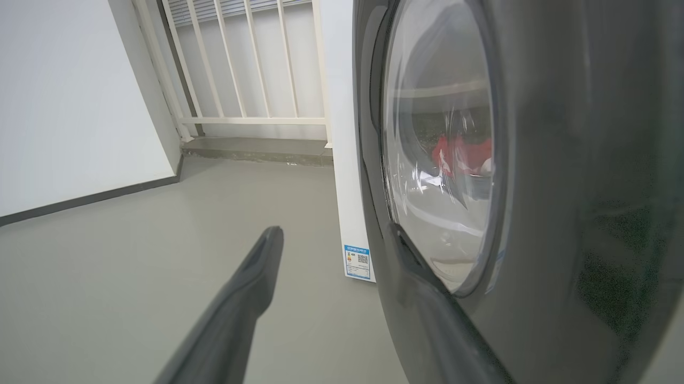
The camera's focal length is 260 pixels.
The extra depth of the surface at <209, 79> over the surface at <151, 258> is 0.60 m.
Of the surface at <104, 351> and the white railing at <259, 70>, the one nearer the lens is the surface at <104, 351>.
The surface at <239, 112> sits 1.56 m from the camera.
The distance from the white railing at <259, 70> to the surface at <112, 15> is 0.66 m.
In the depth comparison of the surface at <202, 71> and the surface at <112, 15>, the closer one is the surface at <112, 15>.
